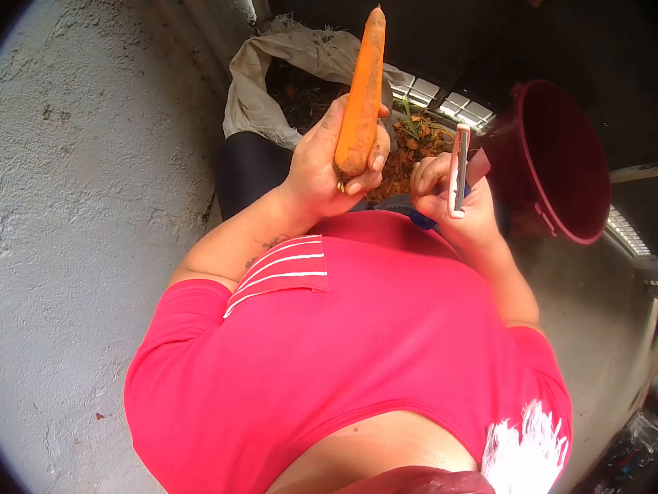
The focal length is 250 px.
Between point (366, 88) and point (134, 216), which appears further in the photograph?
point (134, 216)

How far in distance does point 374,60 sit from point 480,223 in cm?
17.6

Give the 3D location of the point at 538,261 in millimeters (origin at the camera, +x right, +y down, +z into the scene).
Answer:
(1057, 73, 953)

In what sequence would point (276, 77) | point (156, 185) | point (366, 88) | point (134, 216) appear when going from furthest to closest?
point (276, 77) → point (156, 185) → point (134, 216) → point (366, 88)

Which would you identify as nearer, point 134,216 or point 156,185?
point 134,216

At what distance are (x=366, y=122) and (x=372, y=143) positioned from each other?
0.02 meters

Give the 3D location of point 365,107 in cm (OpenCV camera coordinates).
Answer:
(2.7, -10.6, 17.0)

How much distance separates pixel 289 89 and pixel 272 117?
23.5cm

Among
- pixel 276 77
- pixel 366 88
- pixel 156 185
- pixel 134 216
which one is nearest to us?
pixel 366 88

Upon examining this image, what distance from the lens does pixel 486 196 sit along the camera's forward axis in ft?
0.69

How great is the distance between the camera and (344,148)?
0.635ft

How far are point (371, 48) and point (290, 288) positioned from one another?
203mm

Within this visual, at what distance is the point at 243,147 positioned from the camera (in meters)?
0.49

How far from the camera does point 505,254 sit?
0.814 feet

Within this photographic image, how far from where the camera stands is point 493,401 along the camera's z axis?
14.0cm

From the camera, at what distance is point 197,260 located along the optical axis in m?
0.30

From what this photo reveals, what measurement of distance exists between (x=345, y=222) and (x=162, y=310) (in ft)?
0.83

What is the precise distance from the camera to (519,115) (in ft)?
1.21

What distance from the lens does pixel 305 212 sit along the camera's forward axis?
9.98 inches

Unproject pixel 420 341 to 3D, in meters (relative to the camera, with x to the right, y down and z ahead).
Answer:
(0.075, 0.078, 0.188)

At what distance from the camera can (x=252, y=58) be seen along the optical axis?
49.7cm

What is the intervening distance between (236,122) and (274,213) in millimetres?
445
